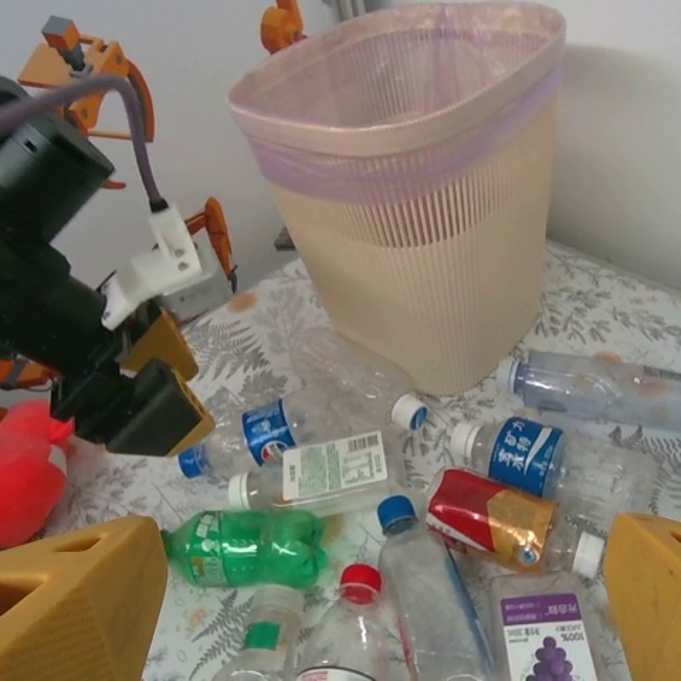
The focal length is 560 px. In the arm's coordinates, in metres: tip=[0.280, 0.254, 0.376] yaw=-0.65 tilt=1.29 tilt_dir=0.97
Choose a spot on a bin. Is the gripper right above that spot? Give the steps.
Bin: pixel (409, 183)
Spot straight below the gripper: below the image
Gap right in the image ≈ 0.003 m
Gap up in the image ≈ 0.320 m
Image right, in the arm's axes = (cos(yaw), sin(yaw)) = (cos(-0.65), sin(-0.65)) = (0.796, -0.605)
Image up, in the arm's axes = (-sin(yaw), cos(yaw)) = (0.605, 0.796)
Move = gap right · image right + gap up · image up = 0.003 · (0.796, -0.605) + 0.320 · (0.605, 0.796) = (0.196, 0.253) m
New position = tip + move = (0.280, 0.254) + (0.196, 0.253) = (0.476, 0.507) m
Length of the move = √(0.196² + 0.253²) = 0.320 m
Lined up (within 0.02 m)? 0.320 ≥ 0.02, so no
